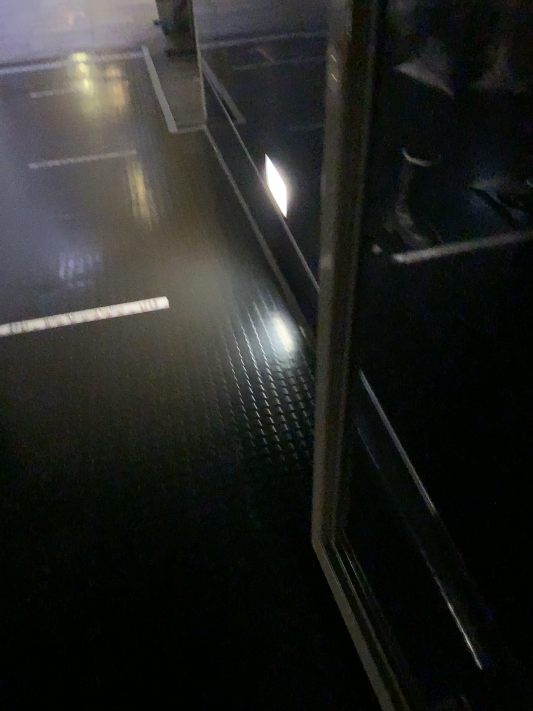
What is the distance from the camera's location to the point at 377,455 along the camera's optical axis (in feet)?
2.70

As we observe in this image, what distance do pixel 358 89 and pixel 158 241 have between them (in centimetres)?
199

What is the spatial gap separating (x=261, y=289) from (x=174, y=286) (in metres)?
0.32

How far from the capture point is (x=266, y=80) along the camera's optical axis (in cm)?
212

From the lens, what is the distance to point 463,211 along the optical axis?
2.27 ft

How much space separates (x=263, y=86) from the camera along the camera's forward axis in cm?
216

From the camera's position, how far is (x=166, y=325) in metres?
2.01

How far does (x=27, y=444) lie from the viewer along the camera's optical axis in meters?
1.61

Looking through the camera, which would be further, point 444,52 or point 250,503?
point 250,503

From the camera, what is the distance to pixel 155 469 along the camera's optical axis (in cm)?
152

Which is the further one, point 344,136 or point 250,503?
point 250,503

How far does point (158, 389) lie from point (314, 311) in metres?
0.52

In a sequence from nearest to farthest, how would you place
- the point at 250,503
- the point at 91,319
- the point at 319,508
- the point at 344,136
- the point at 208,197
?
the point at 344,136 < the point at 319,508 < the point at 250,503 < the point at 91,319 < the point at 208,197

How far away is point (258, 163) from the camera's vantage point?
2314 mm

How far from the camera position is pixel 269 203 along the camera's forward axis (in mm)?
2139

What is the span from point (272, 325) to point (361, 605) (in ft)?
3.56

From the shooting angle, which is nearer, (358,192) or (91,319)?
(358,192)

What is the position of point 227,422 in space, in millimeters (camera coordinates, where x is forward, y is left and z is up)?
(1633, 104, -205)

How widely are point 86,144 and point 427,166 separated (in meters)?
3.23

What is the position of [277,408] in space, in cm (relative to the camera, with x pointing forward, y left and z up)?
(166, -3, -17)

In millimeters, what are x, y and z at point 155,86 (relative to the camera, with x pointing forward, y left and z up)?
(4117, 767, 1828)

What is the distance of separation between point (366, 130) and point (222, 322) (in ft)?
4.63

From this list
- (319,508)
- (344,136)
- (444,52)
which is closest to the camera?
(444,52)
